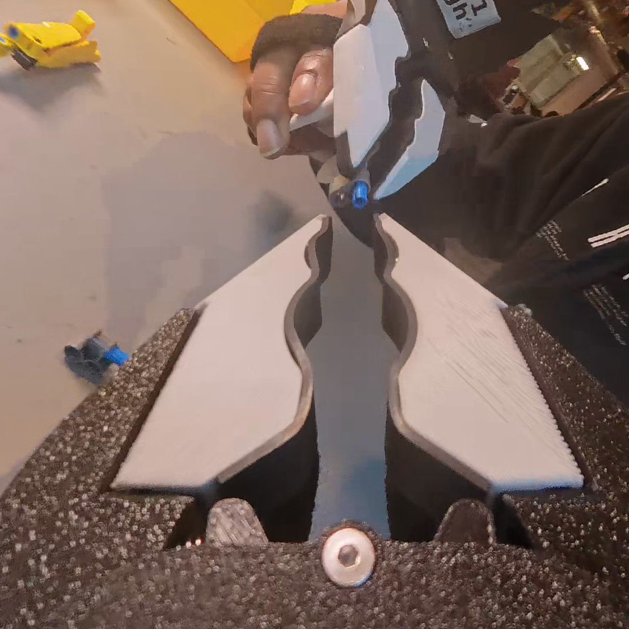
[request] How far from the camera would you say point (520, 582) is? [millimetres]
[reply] It's about 51 mm away.
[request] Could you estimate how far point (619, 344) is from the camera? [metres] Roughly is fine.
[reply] The camera is 0.25 m from point (619, 344).
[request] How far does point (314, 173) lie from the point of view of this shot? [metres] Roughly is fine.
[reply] That's 0.40 m.
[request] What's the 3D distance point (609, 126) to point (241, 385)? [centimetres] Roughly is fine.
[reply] Roughly 39 cm.
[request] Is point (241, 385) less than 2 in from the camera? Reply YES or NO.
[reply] NO
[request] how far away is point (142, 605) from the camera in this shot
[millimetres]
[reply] About 54 mm from the camera.
